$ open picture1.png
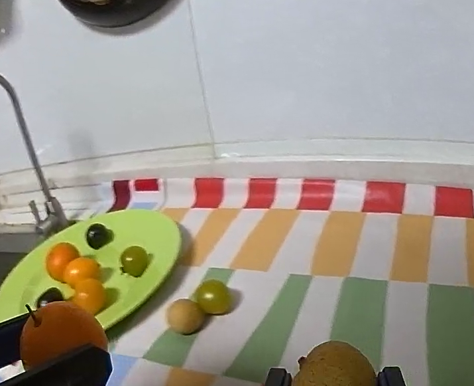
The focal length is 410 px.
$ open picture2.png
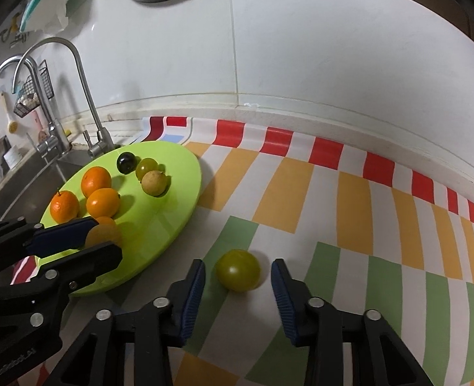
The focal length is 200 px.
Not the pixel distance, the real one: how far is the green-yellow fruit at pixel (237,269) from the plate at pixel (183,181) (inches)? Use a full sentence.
The segment joining the green-yellow fruit at pixel (237,269) and the plate at pixel (183,181) has a length of 4.2 inches.
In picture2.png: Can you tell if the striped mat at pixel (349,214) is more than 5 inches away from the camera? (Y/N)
Y
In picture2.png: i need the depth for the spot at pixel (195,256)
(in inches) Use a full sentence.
The distance from the camera to the spot at pixel (195,256) is 5.8 inches.
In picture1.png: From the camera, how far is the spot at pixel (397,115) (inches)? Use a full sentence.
From the lens, the spot at pixel (397,115) is about 15.8 inches away.
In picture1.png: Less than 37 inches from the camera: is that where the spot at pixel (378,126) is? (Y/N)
Y
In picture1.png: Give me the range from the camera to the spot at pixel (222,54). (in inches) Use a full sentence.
The estimated depth of the spot at pixel (222,54) from the camera is 17.5 inches.
